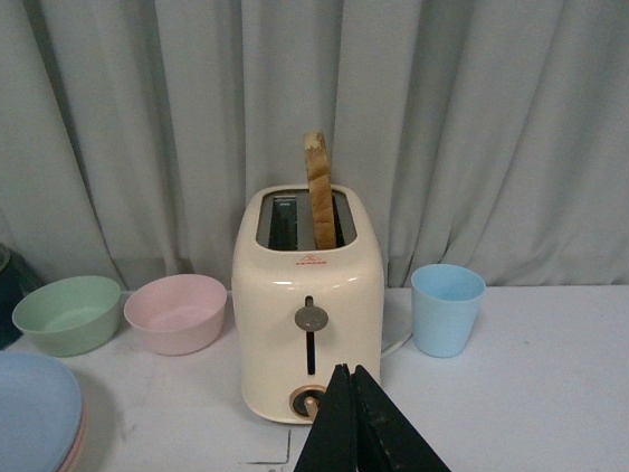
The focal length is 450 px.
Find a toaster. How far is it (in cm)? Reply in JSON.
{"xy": [308, 304], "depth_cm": 32.7}
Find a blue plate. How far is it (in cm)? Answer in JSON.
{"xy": [8, 405], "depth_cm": 42.0}
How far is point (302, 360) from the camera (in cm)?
35.5
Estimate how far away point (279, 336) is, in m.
0.346
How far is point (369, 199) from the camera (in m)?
0.499
